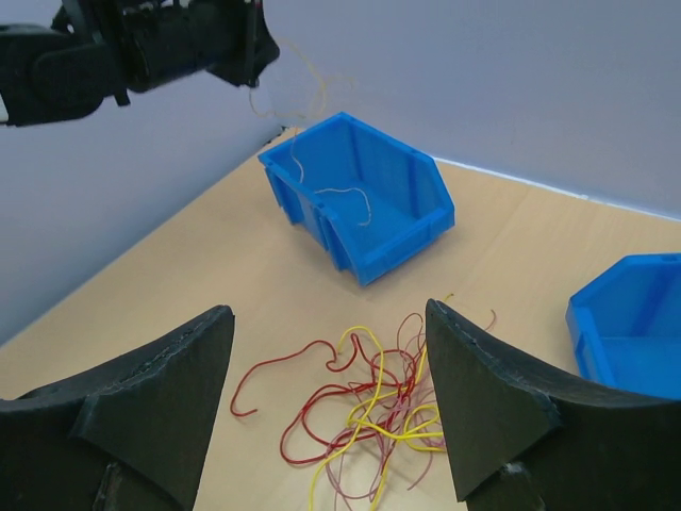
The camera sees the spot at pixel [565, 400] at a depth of 6.1 cm.
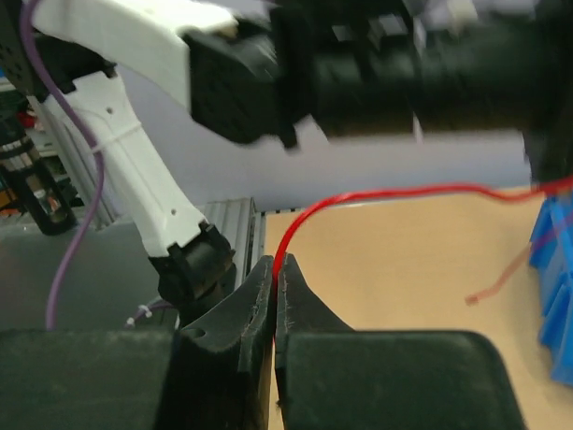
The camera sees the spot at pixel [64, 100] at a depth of 34.9 cm.
